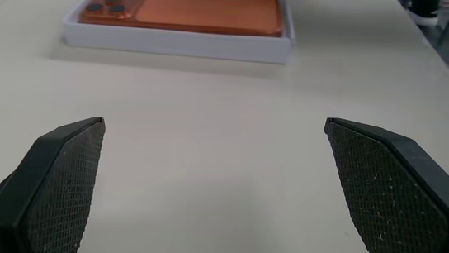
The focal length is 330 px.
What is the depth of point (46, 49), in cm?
25.5
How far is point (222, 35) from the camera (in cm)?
23.3
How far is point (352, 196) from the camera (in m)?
0.086
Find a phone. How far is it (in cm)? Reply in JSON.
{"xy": [156, 5], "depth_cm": 26.6}
